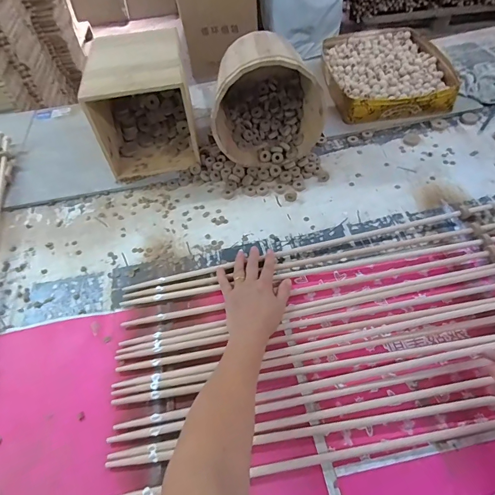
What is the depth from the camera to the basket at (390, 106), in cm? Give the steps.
Opposite edges: (324, 77), (458, 77)
True span across the view: about 36.7 cm
Apparent span = 458 - 324 = 134 px
Focal length: about 350 px
Distance = focal length * true span / apparent span = 350 * 36.7 / 134 = 95.9 cm
